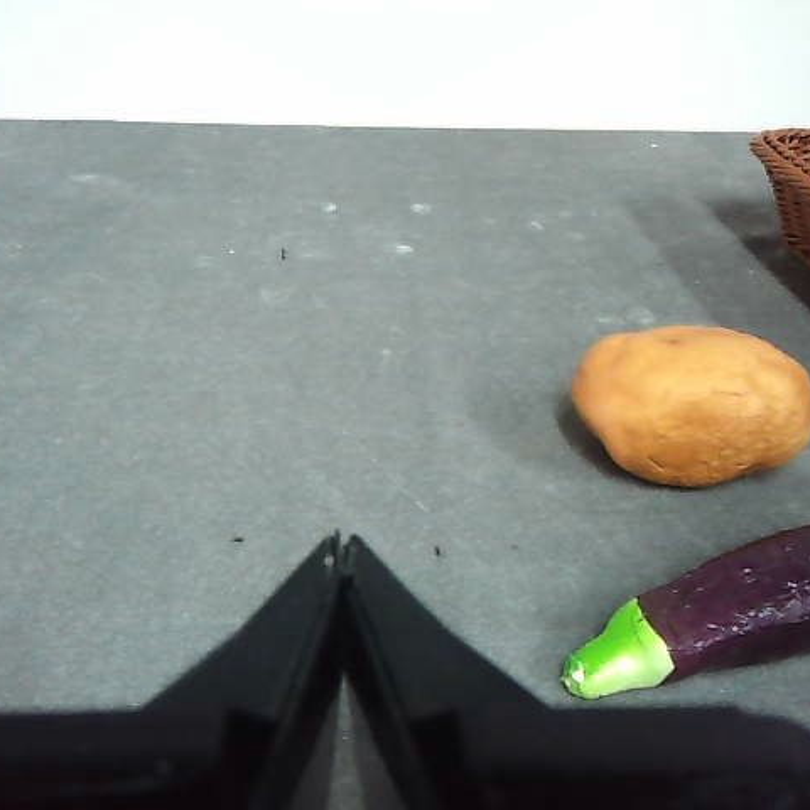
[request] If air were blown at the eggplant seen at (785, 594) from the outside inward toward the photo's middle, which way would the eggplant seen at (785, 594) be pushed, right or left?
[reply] left
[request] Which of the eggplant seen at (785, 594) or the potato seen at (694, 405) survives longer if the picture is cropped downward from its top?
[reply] the eggplant
